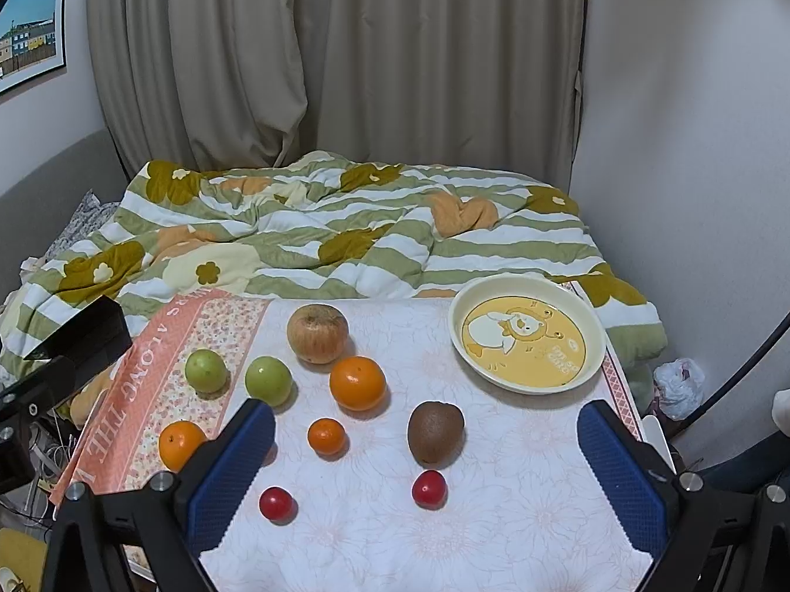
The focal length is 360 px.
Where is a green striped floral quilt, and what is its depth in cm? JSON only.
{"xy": [326, 226], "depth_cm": 98.5}
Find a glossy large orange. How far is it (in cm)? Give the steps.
Position in the image: (358, 383)
Edges: (329, 383), (385, 383)
Size in pixels = 385 − 329 = 56 px
True size ≈ 5.8 cm
Distance = focal length × true size ÷ size in pixels = 360 × 5.8 ÷ 56 = 37.3 cm
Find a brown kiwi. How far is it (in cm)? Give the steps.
Position in the image: (437, 425)
Edges: (407, 428), (461, 439)
Size in pixels = √((461 − 407)² + (439 − 428)²) = 55 px
True size ≈ 5.1 cm
Distance = focal length × true size ÷ size in pixels = 360 × 5.1 ÷ 55 = 33.4 cm
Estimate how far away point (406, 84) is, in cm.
126.7
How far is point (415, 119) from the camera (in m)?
1.378
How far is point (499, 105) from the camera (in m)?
1.333
